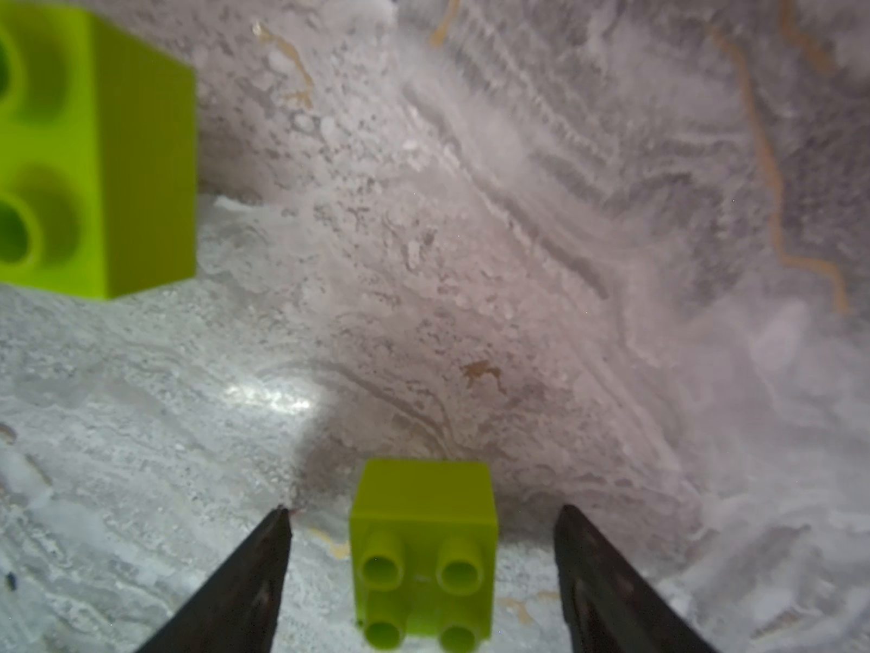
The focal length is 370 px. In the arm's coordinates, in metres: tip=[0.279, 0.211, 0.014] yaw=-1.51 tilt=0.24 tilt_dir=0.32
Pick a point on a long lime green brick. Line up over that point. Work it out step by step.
Long lime green brick: at (45, 114)
Going straight down, the gripper lands at: (419, 528)
Error right in the image: about -0.041 m
Error up in the image: about 0.082 m
Image right, in the arm's axes = (cos(yaw), sin(yaw)) = (cos(-1.51), sin(-1.51)) = (0.061, -0.998)
Image up, in the arm's axes = (-sin(yaw), cos(yaw)) = (0.998, 0.061)
Move = error right * image right + error up * image up = -0.041 * (0.061, -0.998) + 0.082 * (0.998, 0.061) = (0.079, 0.046) m
New position = tip + move = (0.279, 0.211) + (0.079, 0.046) = (0.358, 0.257) m
Distance to move = sqrt(0.079^2 + 0.046^2) = 0.091 m
Lined up to begin with (within 0.02 m)? 0.091 >= 0.02, so no
